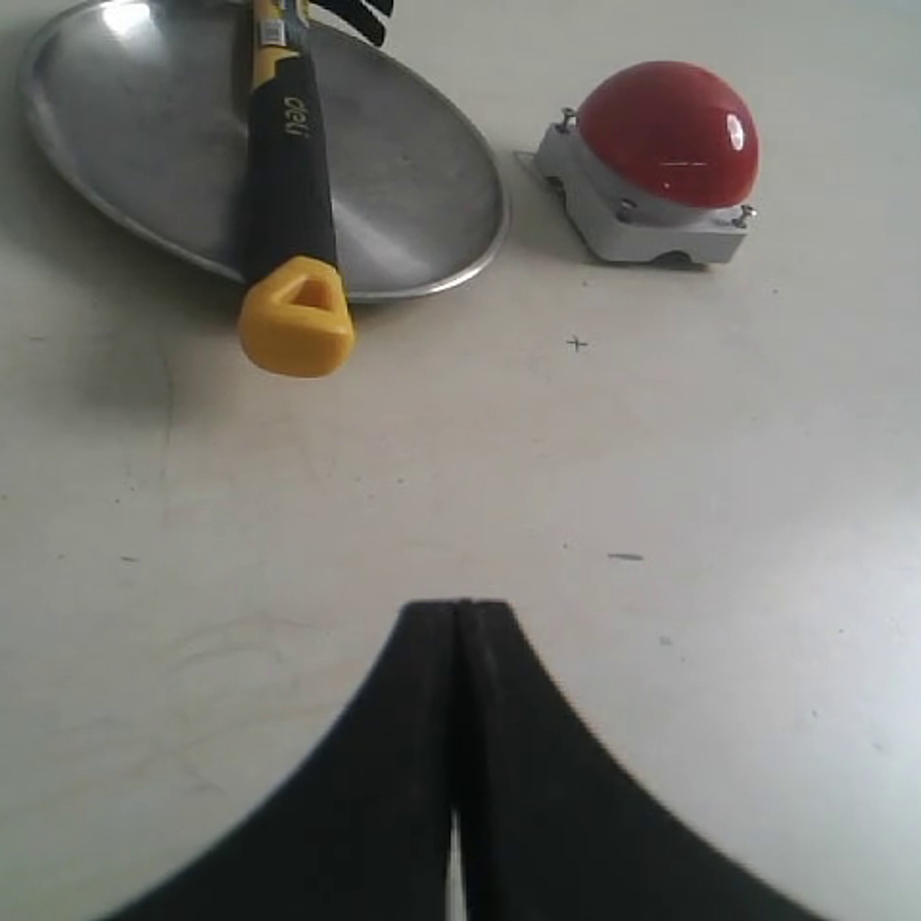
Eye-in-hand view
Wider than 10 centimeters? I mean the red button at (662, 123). Nope
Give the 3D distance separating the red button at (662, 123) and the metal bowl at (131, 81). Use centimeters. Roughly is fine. 22 centimeters
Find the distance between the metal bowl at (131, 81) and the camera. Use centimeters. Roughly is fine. 37 centimeters
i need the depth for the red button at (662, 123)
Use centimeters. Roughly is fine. 40 centimeters
